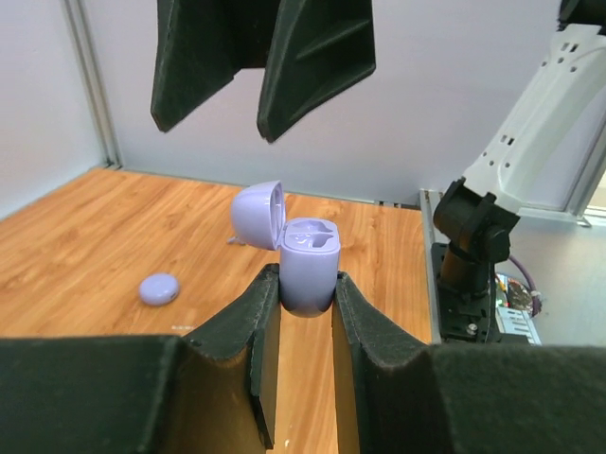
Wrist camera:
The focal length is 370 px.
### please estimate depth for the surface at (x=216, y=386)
4.8 centimeters

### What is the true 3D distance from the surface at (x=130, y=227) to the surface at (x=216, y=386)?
64.1 centimeters

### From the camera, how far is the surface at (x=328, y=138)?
76.9 centimeters

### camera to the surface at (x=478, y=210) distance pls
41.9 centimeters

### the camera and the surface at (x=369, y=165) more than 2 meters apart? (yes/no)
no

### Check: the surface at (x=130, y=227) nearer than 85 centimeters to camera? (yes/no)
yes

